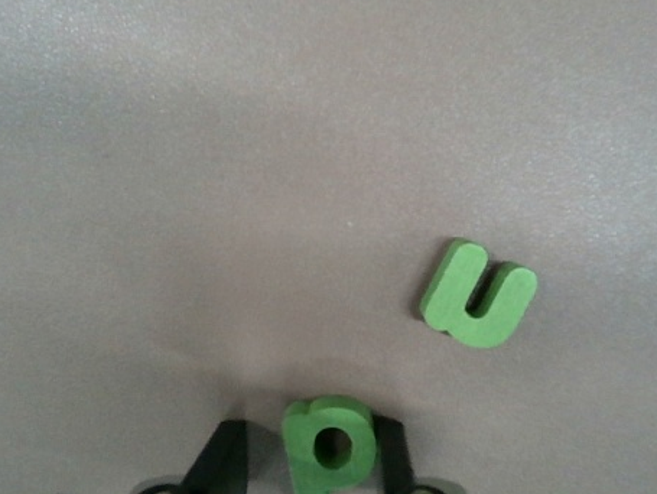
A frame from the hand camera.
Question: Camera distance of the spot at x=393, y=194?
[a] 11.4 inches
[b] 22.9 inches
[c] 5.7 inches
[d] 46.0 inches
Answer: c

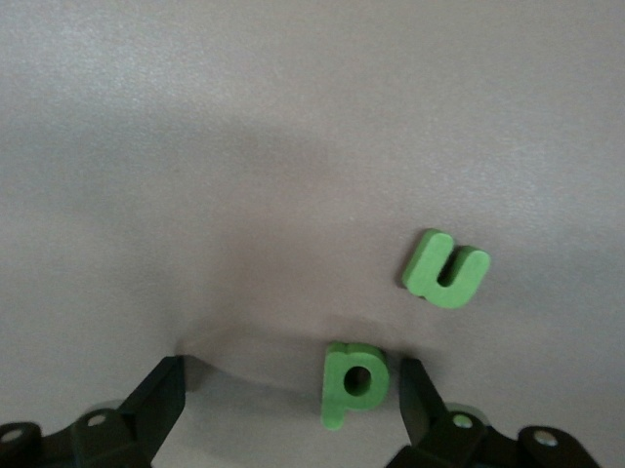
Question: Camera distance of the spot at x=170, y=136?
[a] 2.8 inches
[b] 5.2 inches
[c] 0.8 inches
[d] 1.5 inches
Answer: b

